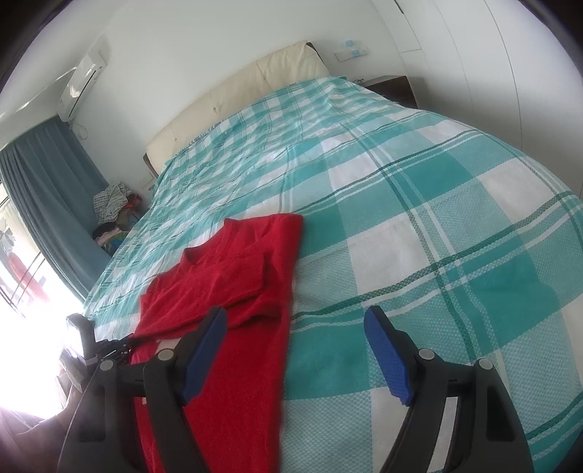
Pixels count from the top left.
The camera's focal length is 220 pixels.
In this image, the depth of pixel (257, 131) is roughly 1112 mm.
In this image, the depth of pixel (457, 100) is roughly 831 mm.
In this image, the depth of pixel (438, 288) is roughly 158 mm.
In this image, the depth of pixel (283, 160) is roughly 554 mm.
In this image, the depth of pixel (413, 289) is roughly 172 mm.
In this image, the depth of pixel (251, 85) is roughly 1212 mm.
